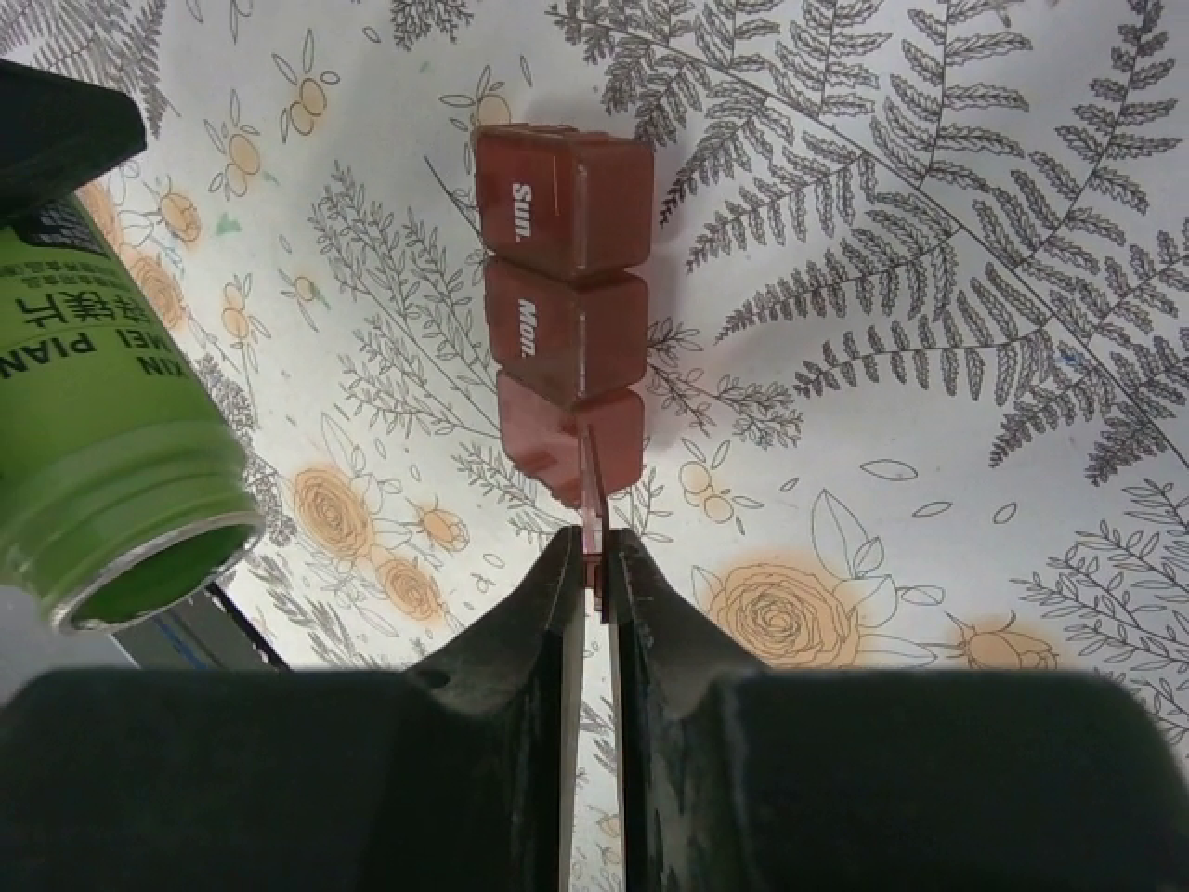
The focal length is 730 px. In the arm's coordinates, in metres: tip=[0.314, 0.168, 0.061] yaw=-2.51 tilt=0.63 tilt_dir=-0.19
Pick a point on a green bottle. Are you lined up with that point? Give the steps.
Green bottle: at (125, 502)
Where the gripper would land if lowered straight down: (686, 450)
Gap right in the picture: about -0.069 m
Gap up in the picture: about 0.019 m (as if seen from straight overhead; perspective puts the point's pixel below the landing spot)
Picture right, in the arm's axes = (cos(yaw), sin(yaw)) = (cos(-2.51), sin(-2.51)) = (-0.807, -0.590)
Picture up, in the arm's axes = (-sin(yaw), cos(yaw)) = (0.590, -0.807)
Move = gap right * picture right + gap up * picture up = -0.069 * (-0.807, -0.590) + 0.019 * (0.590, -0.807) = (0.067, 0.025) m
Target = tip + move = (0.314, 0.168) + (0.067, 0.025) = (0.381, 0.193) m
Length of the move = sqrt(0.067^2 + 0.025^2) = 0.072 m
Lined up (within 0.02 m)? 0.072 >= 0.02, so no
